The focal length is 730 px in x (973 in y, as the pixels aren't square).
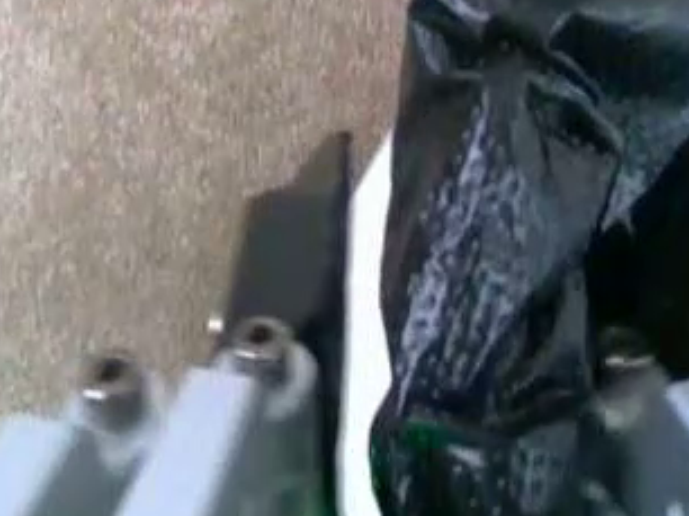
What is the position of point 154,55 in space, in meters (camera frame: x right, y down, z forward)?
(-0.081, -0.065, 0.309)

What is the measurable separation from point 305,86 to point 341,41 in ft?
0.078

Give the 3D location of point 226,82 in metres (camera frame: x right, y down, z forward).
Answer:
(-0.051, -0.058, 0.316)

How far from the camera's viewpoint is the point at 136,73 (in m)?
0.307

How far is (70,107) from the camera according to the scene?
30.0 centimetres

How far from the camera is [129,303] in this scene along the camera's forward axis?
0.986ft

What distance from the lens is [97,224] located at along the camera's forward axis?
11.80 inches

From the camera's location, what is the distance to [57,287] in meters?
0.294

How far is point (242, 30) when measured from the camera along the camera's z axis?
31.9 centimetres

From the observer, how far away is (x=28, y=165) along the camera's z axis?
0.966 ft

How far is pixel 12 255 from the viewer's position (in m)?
0.291

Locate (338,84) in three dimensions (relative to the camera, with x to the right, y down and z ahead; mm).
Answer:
(-2, -59, 329)

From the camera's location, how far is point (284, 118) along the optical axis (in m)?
0.322

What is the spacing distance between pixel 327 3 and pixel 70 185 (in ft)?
0.417
